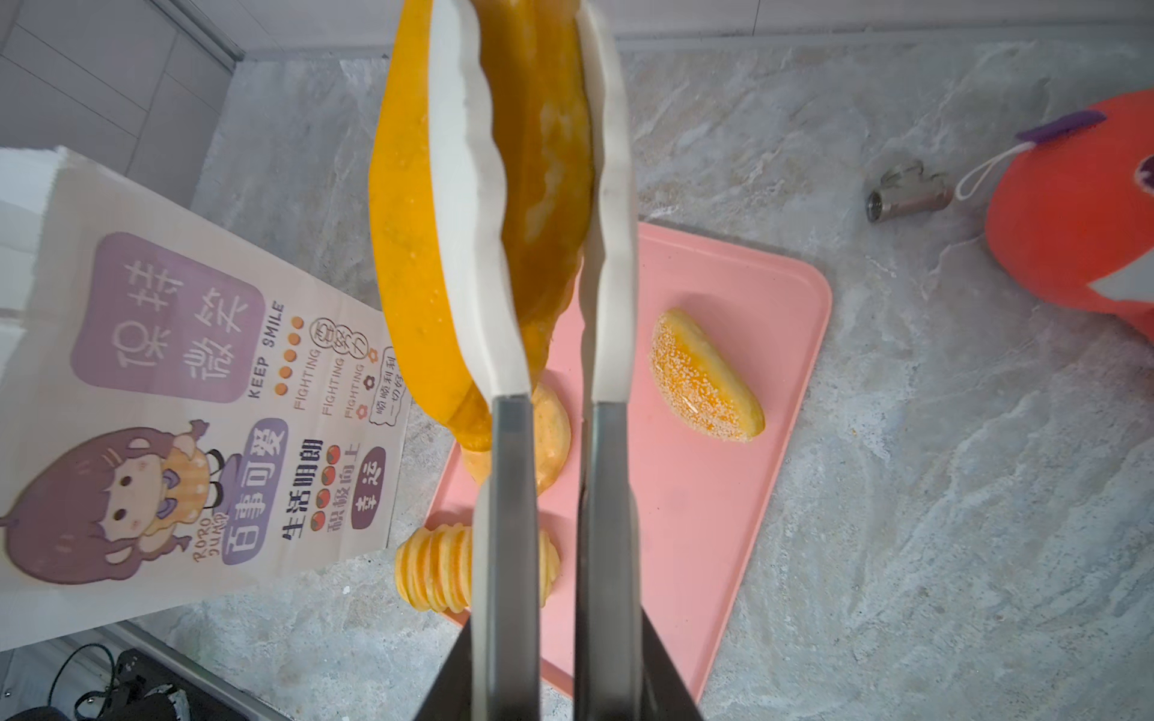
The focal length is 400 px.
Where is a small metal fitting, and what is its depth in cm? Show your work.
Pixel: (908, 190)
Edges: (902, 164), (912, 213)
Size in pixels = sqrt((912 - 902)^2 + (213 - 164)^2) = 50 px
Physical size ≈ 3.7 cm
Depth = focal length * physical size / size in pixels = 400 * 3.7 / 50 = 29.6 cm
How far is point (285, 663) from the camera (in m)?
0.423
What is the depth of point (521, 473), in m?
0.069
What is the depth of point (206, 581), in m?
0.257
